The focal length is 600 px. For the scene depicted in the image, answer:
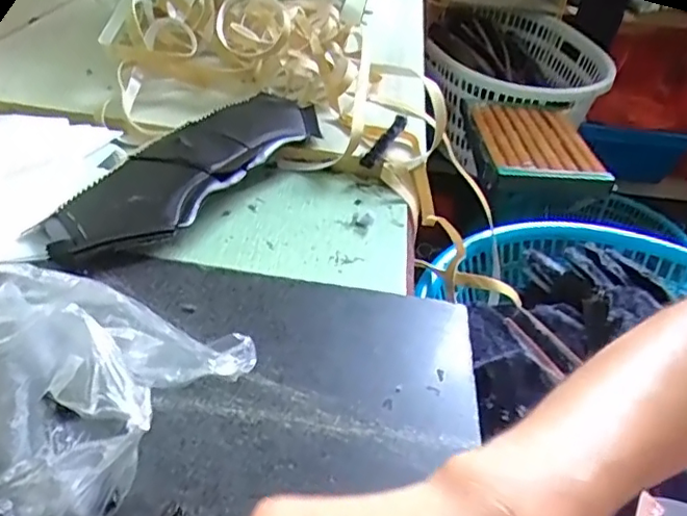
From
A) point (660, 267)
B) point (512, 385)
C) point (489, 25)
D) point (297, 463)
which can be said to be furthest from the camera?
point (489, 25)

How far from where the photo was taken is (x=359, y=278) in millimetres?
489

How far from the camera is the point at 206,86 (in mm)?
657

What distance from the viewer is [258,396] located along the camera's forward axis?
0.353 metres

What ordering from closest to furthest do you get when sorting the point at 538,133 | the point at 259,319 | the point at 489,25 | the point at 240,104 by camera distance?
the point at 259,319, the point at 240,104, the point at 538,133, the point at 489,25

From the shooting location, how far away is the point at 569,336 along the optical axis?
60.2 cm

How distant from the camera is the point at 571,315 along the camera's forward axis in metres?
0.623

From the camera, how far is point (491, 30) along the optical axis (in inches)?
59.39

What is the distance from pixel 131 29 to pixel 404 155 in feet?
1.013

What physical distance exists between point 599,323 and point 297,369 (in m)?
0.356

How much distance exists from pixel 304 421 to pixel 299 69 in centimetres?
43.3

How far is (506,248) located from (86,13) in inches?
24.99

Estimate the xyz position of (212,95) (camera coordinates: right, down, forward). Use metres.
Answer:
(-0.145, -0.181, 0.662)

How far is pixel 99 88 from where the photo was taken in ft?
2.140

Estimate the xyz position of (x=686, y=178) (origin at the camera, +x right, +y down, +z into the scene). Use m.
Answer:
(1.207, -0.280, 2.098)

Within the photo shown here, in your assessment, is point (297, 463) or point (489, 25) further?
point (489, 25)

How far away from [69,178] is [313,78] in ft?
0.924

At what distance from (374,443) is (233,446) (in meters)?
0.078

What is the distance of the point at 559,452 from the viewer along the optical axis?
223mm

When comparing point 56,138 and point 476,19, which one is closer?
point 56,138

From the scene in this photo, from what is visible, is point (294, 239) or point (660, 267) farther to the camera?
point (660, 267)

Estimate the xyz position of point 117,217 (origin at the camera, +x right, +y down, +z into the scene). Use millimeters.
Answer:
(-169, -30, 445)

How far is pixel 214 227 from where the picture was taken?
0.518m
